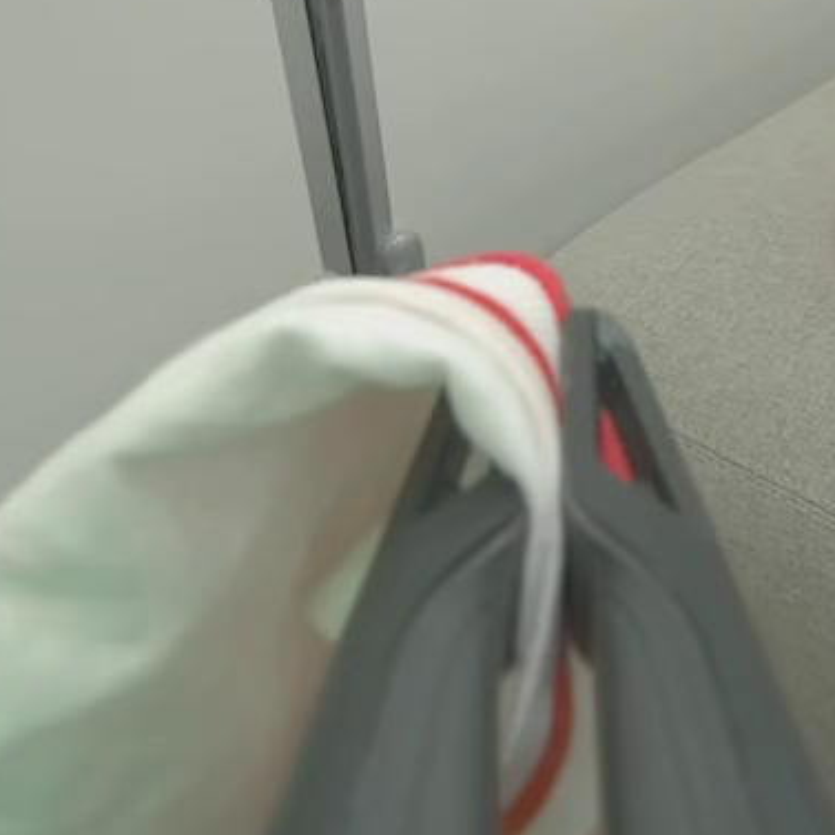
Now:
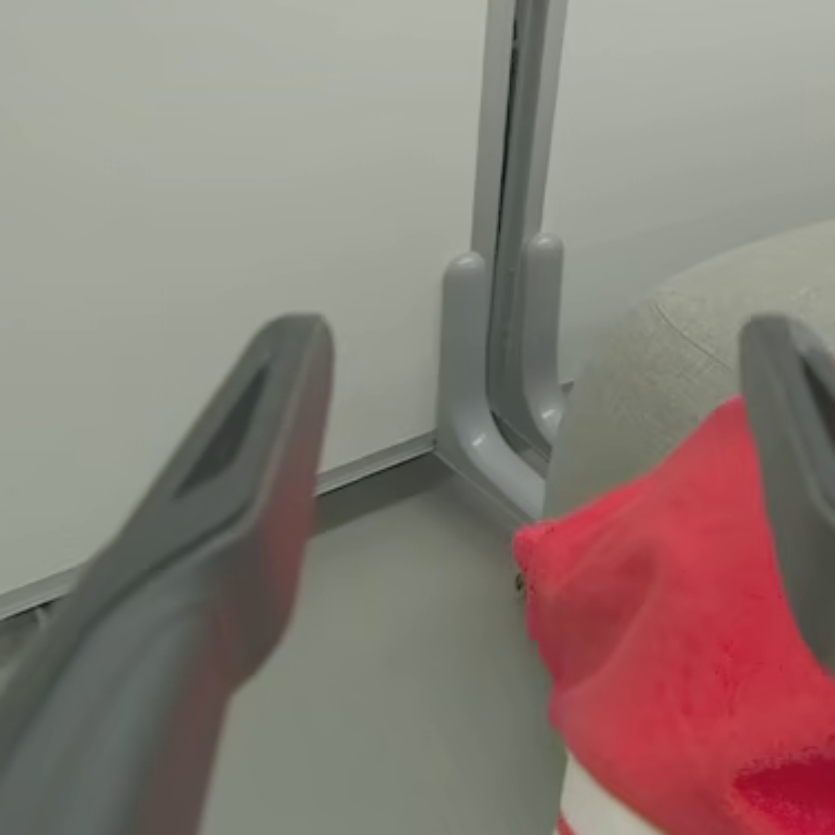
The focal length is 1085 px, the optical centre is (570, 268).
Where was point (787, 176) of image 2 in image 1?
[632, 102]
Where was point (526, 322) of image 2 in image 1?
hidden
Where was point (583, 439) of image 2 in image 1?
hidden
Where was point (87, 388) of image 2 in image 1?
out of view
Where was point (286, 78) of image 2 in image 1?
[73, 160]
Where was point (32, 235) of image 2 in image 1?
out of view
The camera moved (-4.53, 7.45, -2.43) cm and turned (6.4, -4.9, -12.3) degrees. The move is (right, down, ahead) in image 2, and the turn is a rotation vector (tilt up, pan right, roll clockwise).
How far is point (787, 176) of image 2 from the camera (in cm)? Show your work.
Match in image 1: (632, 102)
Lens distortion: small
With the camera's turn undone = (632, 102) rotated by (-6.4, 4.9, 12.3) degrees = (745, 249)
Disparity in y = 249 - 176 = 73 px
Pixels from centre = 249 - 268 = -19 px
Depth = (focal length * move down - pixels from centre * move ahead) / disparity = (1085 * 7.45 - (-19) * (-2.43)) / 73 = (8083.25 - 46.17) / 73 = 8037.08 / 73 = 110.1 cm
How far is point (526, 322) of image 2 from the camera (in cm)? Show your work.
Match in image 1: hidden, so can't triangulate
Depth by eye ~ 92.3 cm
